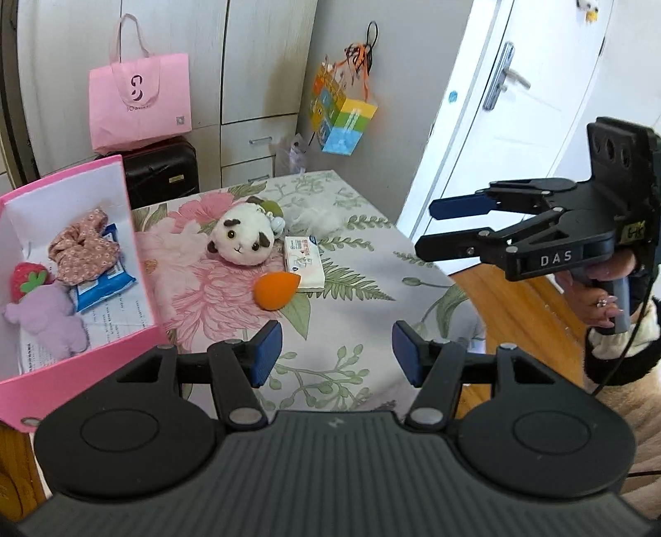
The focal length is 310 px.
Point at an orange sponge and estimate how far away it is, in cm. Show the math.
Position in the image: (274, 289)
Edge pixels: (253, 291), (296, 291)
Apparent size = 296 - 253 = 43 px
Physical size ≈ 4.8 cm
Depth = focal length · physical size / apparent size = 310 · 4.8 / 43 = 34.6 cm
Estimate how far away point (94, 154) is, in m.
0.752
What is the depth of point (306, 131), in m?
1.219
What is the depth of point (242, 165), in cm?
121.4
